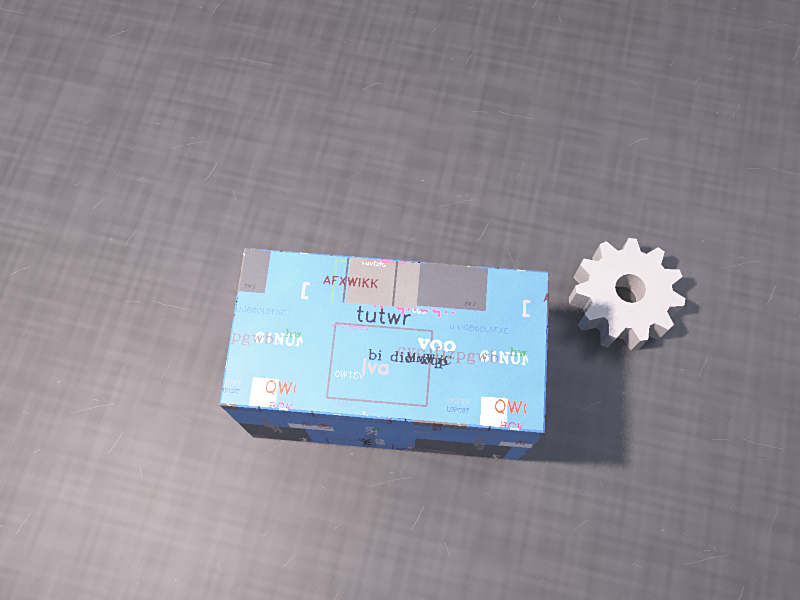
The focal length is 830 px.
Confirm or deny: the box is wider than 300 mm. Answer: Nope
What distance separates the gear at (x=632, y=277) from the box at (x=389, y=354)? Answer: 147 mm
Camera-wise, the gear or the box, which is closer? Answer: The box
